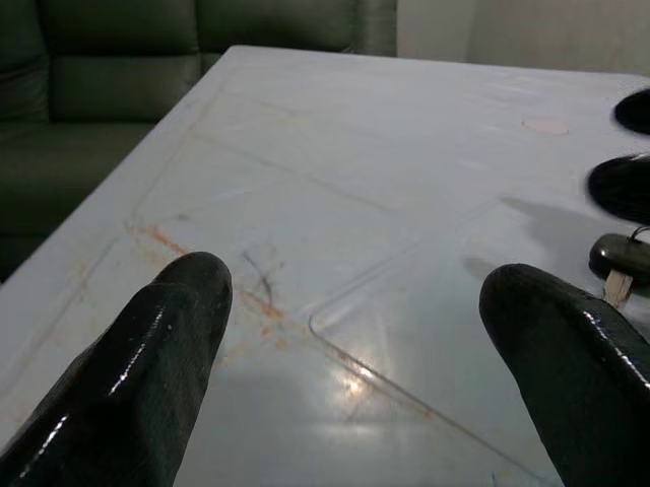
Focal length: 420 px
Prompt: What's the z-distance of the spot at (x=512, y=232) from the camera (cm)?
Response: about 25.2 cm

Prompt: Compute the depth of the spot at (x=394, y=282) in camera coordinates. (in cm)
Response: about 20.7 cm

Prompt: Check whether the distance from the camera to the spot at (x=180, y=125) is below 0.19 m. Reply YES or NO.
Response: NO

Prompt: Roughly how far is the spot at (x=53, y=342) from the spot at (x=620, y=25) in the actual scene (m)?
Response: about 1.224 m

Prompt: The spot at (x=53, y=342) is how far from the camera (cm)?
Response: about 16.5 cm

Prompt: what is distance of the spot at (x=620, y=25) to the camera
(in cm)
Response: about 94.3 cm

